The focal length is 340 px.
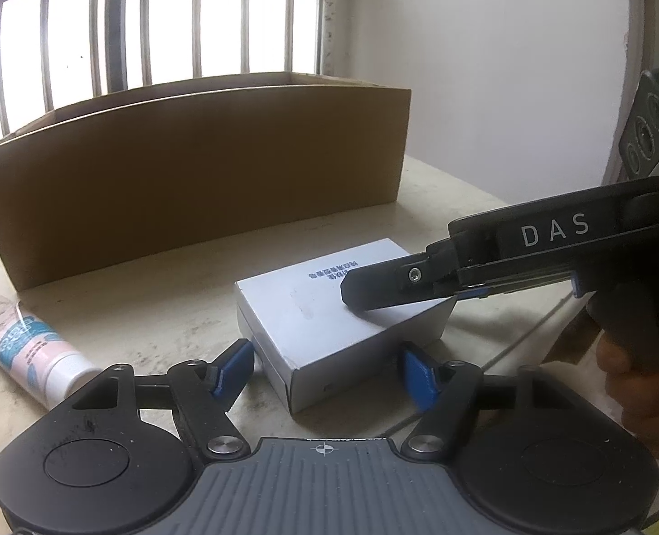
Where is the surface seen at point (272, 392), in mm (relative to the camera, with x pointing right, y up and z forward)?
(-25, -55, 142)

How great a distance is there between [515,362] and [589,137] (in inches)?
21.77

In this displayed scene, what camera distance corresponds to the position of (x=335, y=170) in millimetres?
292

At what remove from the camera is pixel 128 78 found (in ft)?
2.096

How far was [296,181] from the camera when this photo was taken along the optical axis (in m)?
0.279

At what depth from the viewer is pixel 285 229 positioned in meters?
0.292

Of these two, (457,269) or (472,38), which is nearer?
(457,269)

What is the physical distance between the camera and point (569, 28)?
37.9cm

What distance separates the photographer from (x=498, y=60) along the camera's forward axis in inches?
20.95

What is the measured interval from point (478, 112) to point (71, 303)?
75.6cm

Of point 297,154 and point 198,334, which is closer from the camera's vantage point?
point 198,334

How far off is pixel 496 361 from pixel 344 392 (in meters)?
0.087

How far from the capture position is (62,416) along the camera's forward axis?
0.058m

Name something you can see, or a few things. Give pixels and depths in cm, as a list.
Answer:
- cardboard box [189,168]: 22.4 cm
- table [153,295]: 20.7 cm

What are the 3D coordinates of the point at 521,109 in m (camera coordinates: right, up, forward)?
(0.380, 0.316, 0.546)

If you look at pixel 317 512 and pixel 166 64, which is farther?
pixel 166 64

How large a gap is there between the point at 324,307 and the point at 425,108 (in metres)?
0.750

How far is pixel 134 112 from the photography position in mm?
180
